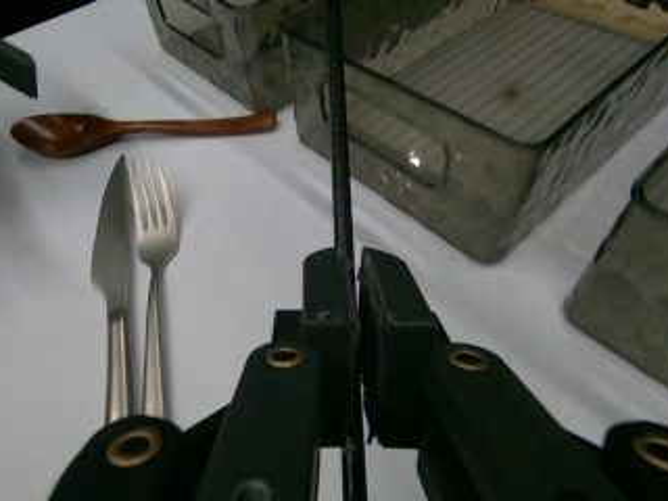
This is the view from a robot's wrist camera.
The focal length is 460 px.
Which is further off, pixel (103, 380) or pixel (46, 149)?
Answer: Pixel (46, 149)
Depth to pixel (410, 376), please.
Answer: Approximately 73mm
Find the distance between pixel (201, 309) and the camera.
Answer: Approximately 222mm
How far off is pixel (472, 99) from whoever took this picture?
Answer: Approximately 308mm
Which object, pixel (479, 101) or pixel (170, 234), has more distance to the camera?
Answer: Pixel (479, 101)
